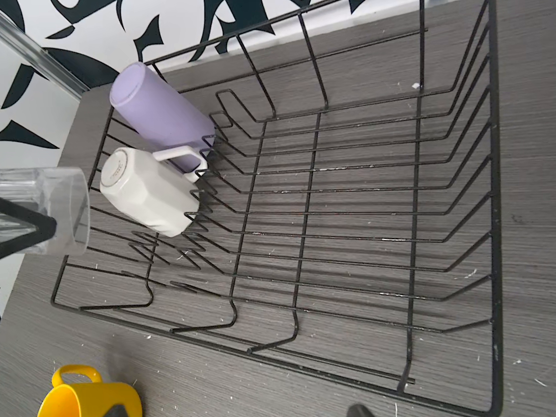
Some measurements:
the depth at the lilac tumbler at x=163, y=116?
Roughly 40.0 centimetres.
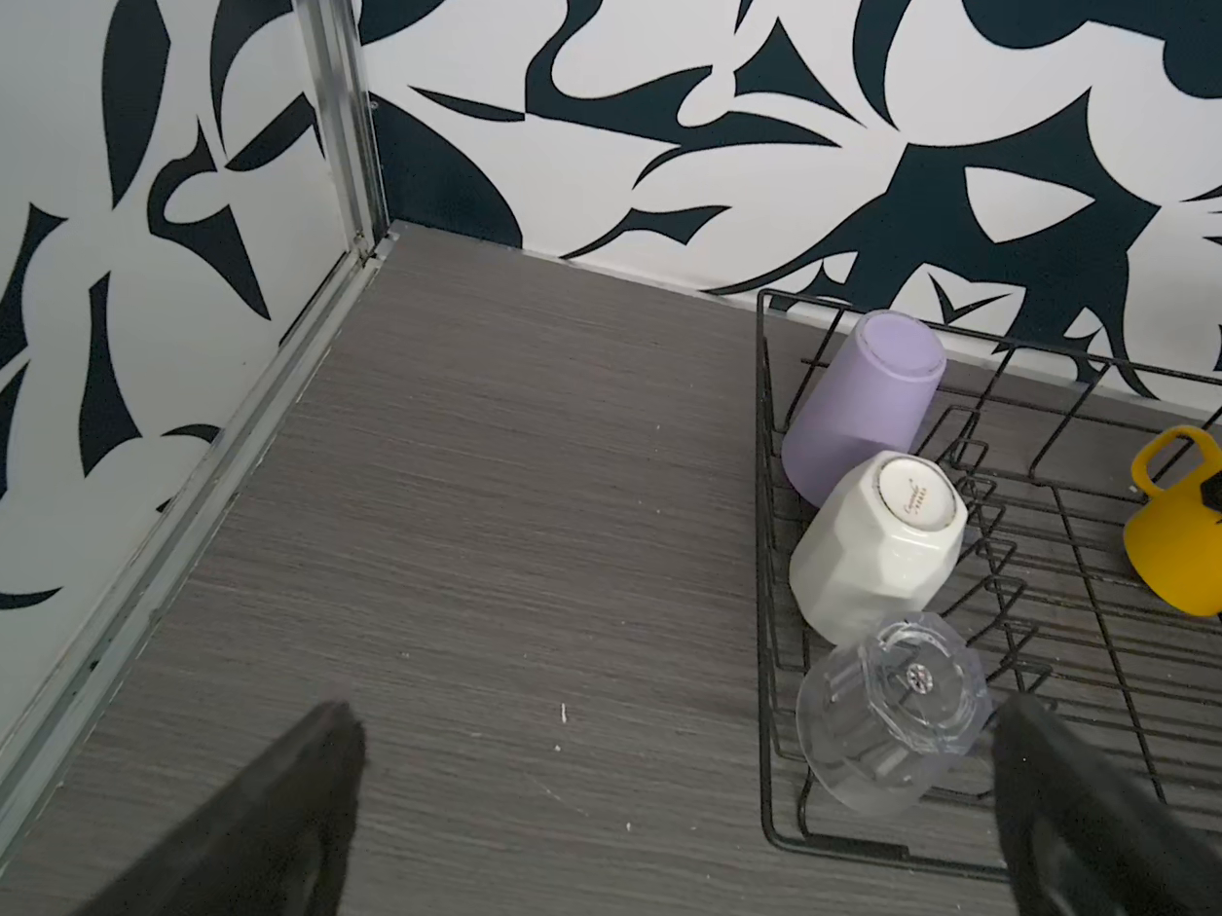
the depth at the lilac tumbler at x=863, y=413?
Roughly 41.8 centimetres.
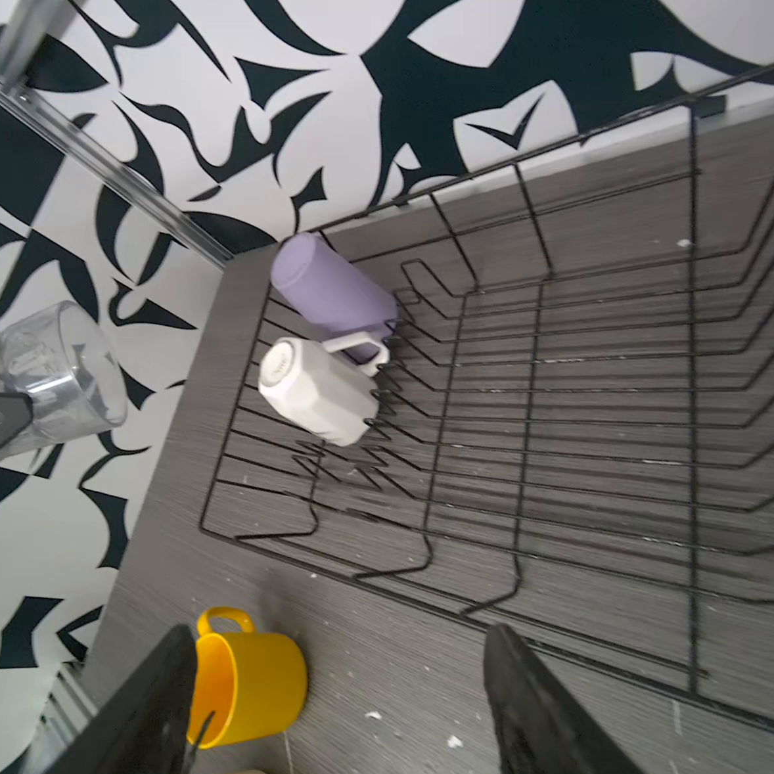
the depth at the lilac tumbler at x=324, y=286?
Roughly 41.7 centimetres.
